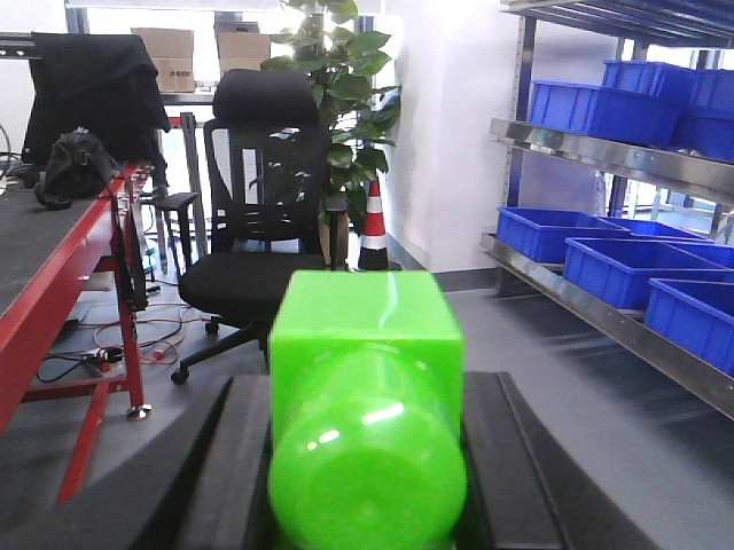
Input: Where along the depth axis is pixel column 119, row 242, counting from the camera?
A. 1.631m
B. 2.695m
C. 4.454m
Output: A.
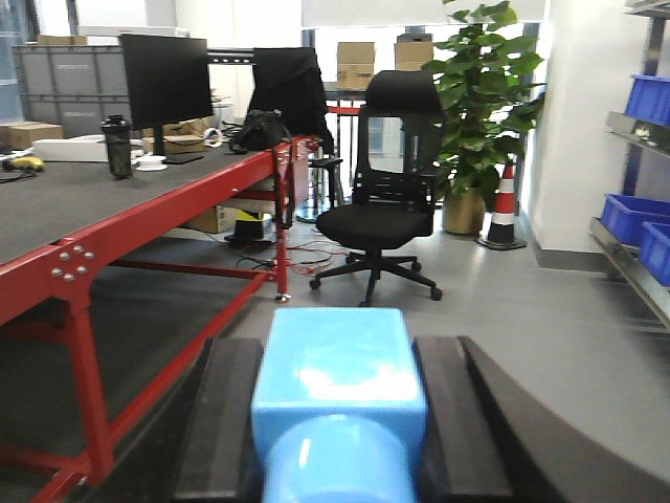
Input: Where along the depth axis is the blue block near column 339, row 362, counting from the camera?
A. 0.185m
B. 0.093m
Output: B.
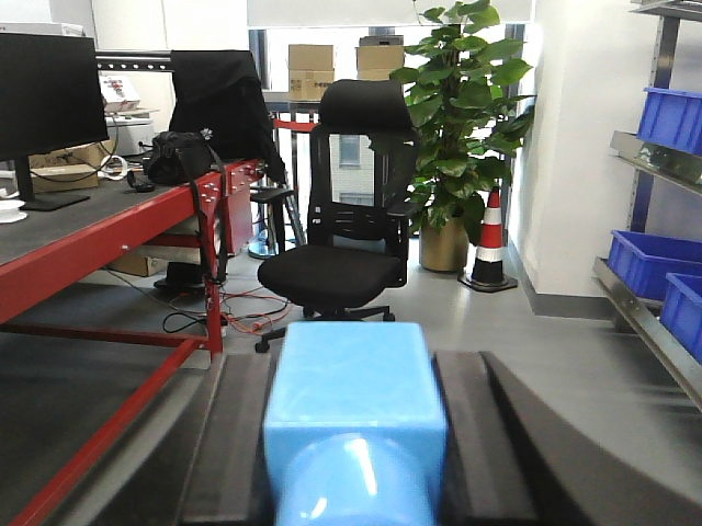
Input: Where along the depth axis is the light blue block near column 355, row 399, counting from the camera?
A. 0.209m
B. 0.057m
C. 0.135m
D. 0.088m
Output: D.
